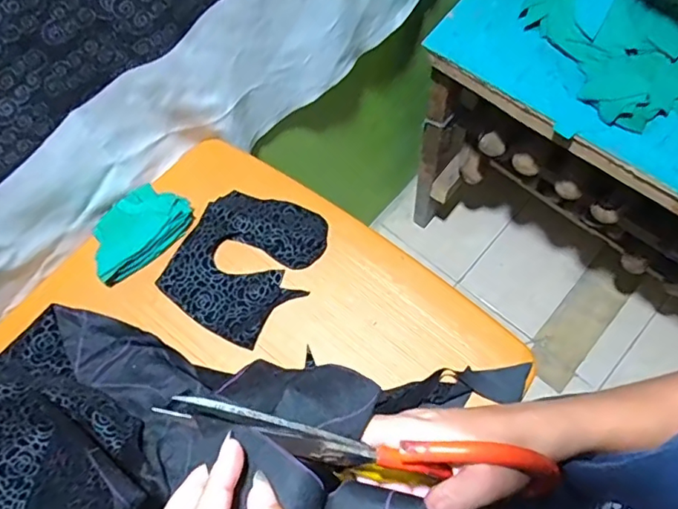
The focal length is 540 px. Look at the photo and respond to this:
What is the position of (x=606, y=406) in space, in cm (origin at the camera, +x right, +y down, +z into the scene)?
(16.1, 9.1, 31.7)

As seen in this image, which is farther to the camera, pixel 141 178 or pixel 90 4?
pixel 141 178

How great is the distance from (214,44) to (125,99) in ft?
0.36

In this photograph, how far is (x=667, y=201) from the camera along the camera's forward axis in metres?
0.74

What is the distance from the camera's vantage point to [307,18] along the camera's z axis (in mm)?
647

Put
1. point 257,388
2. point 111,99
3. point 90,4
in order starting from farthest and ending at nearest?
point 111,99 → point 90,4 → point 257,388

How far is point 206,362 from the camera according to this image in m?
0.55

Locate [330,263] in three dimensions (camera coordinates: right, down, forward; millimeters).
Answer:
(-8, 10, 582)

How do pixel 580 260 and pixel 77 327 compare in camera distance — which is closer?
pixel 77 327

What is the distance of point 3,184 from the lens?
1.665ft

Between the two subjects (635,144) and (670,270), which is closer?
(635,144)

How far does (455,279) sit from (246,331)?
0.85 m

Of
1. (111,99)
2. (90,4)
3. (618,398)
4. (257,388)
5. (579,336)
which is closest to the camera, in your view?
(257,388)

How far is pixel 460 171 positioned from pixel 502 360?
658mm

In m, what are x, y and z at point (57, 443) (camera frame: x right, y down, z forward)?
(-0.263, 0.178, 0.513)

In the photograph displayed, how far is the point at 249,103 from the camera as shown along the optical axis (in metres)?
0.67

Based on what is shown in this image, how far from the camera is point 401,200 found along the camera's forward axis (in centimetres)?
131.2

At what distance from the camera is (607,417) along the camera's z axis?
30.8 cm

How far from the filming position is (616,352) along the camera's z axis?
118.8 cm

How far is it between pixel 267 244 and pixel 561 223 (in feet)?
3.08

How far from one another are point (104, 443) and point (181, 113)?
0.34 metres

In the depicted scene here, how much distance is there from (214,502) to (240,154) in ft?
1.56

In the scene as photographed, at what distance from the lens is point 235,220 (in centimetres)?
60.0
